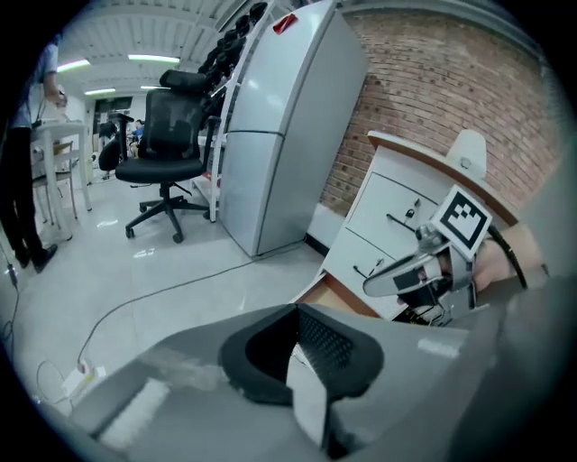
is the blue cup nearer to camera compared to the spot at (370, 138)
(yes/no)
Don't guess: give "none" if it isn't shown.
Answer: none
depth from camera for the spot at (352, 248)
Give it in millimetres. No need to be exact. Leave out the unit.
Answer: 429
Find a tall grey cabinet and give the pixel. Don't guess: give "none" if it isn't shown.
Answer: (279, 134)
